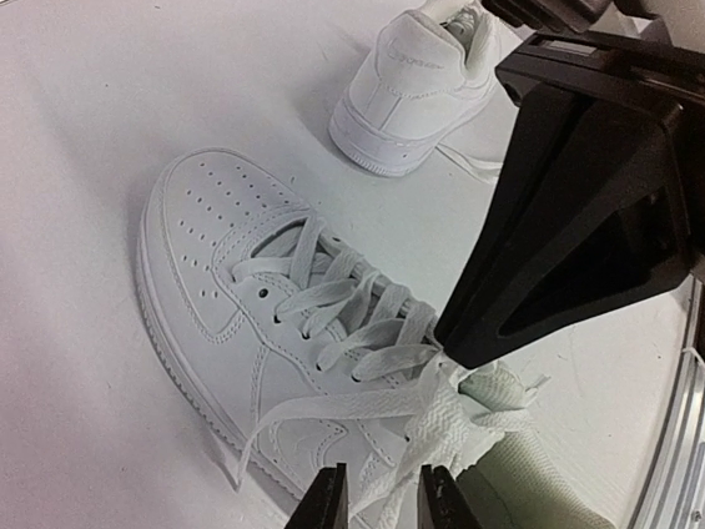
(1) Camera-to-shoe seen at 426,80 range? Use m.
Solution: roughly 0.234 m
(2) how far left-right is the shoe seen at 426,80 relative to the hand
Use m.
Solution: 0.021 m to the right
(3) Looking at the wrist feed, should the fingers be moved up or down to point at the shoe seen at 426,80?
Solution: up
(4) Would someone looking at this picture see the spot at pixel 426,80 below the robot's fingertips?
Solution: no
